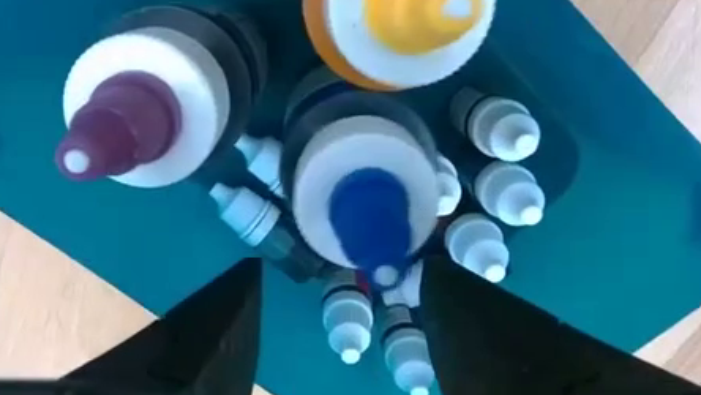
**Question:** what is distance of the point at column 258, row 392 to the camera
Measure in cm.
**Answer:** It's roughly 22.8 centimetres from the lens.

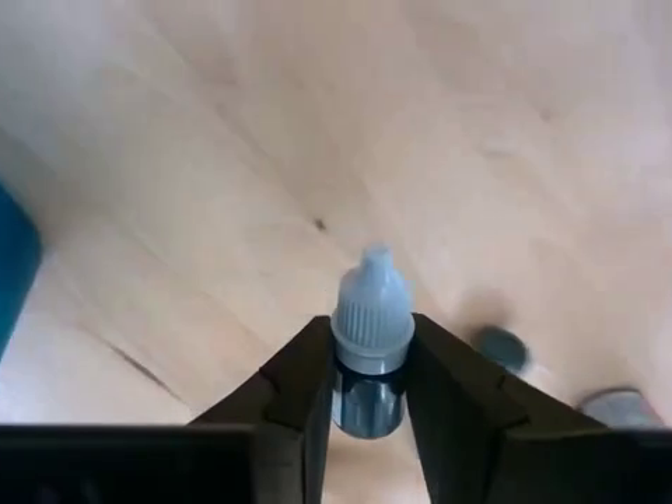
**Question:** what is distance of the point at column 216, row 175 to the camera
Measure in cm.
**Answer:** It's roughly 12.4 centimetres from the lens.

